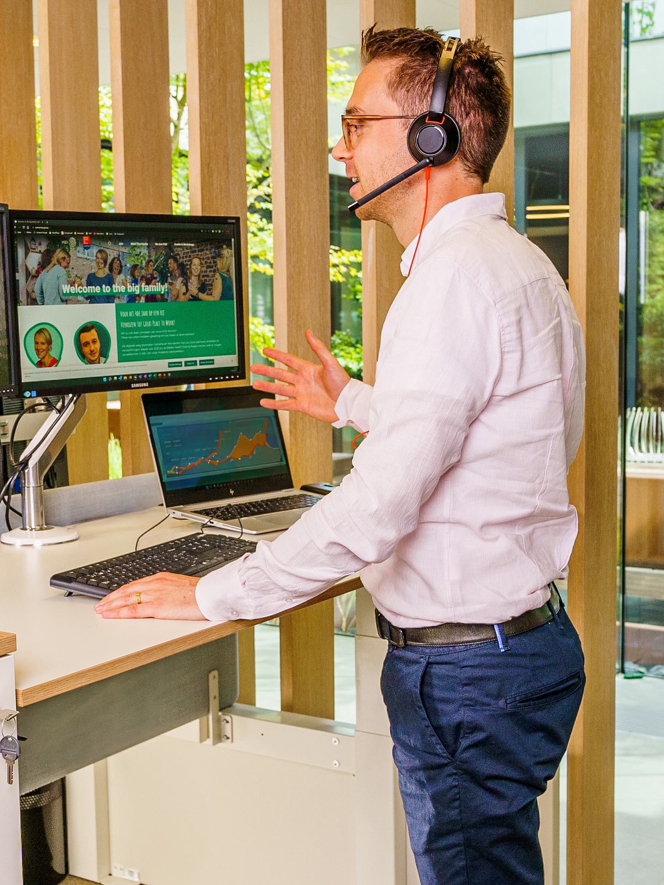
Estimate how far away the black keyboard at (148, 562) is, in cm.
217.2
